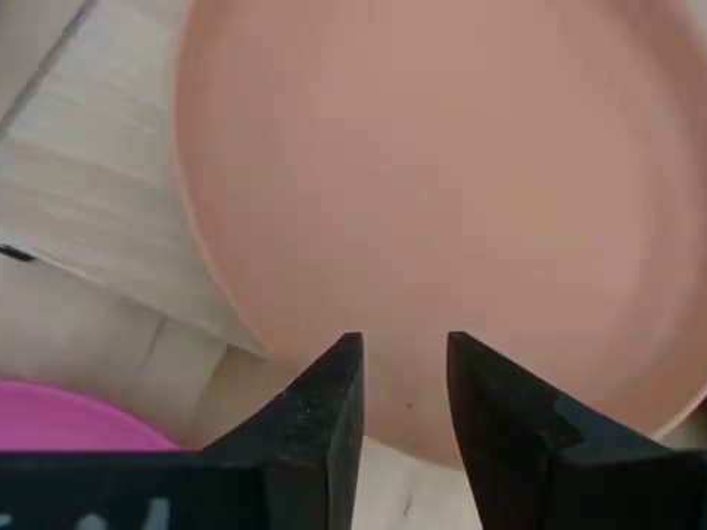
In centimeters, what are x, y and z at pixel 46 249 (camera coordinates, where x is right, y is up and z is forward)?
(-9.1, 0.5, 14.3)

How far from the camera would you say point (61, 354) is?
6.92 inches

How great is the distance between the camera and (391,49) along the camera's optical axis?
17.0 centimetres

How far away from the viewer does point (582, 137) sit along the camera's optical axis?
0.600 feet

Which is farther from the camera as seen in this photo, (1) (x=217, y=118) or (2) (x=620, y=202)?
(2) (x=620, y=202)

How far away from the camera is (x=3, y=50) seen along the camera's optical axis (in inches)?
6.92

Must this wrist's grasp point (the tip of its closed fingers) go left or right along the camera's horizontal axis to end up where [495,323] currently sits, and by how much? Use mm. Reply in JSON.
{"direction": "right", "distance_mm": 36}

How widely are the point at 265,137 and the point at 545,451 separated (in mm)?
123

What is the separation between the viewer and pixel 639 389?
15.3 centimetres

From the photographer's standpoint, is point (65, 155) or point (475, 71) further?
point (475, 71)

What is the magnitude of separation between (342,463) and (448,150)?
129mm

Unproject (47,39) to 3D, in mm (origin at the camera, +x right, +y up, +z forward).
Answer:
(-114, 84, 181)

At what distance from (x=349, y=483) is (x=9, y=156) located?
14.0cm

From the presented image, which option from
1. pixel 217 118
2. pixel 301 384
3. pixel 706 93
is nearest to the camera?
pixel 301 384

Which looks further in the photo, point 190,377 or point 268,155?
point 190,377

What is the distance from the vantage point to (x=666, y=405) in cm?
14.3

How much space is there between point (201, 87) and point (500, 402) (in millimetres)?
120

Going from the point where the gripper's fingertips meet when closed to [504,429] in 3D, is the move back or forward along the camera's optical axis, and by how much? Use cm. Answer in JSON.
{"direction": "back", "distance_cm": 3.5}

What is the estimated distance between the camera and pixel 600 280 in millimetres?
174

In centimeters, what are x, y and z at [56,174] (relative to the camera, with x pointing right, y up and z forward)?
(-8.9, 2.7, 14.6)

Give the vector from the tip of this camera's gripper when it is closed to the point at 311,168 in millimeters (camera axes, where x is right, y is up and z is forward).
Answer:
(-27, 51, 48)

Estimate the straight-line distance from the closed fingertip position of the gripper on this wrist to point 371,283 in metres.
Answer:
0.050

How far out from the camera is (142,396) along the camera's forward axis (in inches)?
7.08

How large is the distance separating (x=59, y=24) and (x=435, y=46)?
0.142 meters

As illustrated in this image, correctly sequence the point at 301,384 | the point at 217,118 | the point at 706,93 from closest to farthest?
the point at 301,384 < the point at 217,118 < the point at 706,93

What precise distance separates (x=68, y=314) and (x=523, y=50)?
198mm

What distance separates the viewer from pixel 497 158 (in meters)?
0.176
